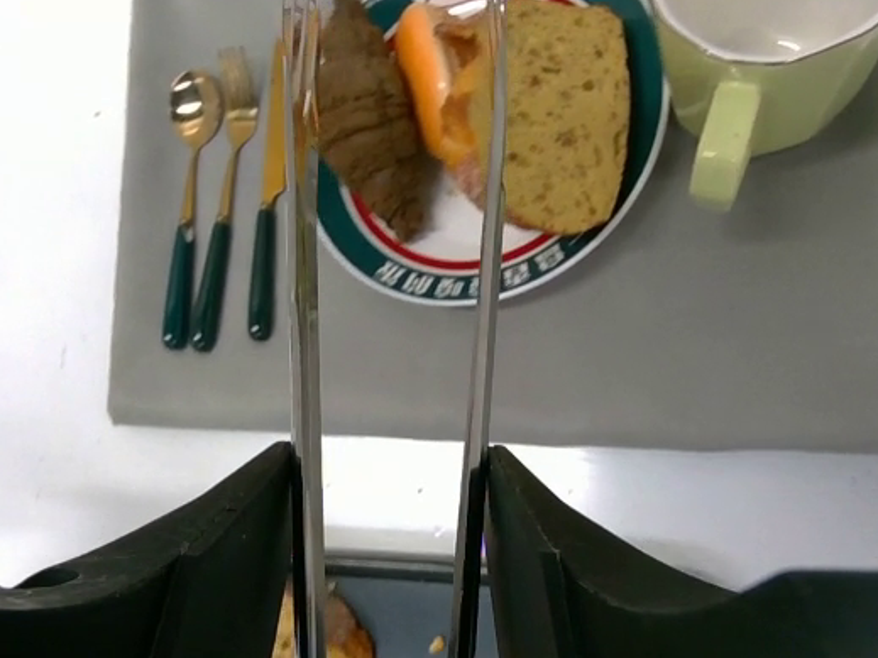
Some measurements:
If the green cup at (772,61) and the brown pastry at (367,117) traded places, would the green cup at (772,61) then be on the left or right of the brown pastry at (367,117) in the photo?
A. right B. left
-> B.
Someone told to hand over the right one of the brown pastry at (367,117) and the green cup at (772,61), as seen in this photo, gives the brown pastry at (367,117). Was that wrong?
A. yes B. no
-> A.
If two balls were rolled at equal speed straight from the camera, one to the brown pastry at (367,117) and one to the green cup at (772,61), which object would be hit later, the brown pastry at (367,117) or the green cup at (772,61)?
A. the green cup B. the brown pastry
-> B.
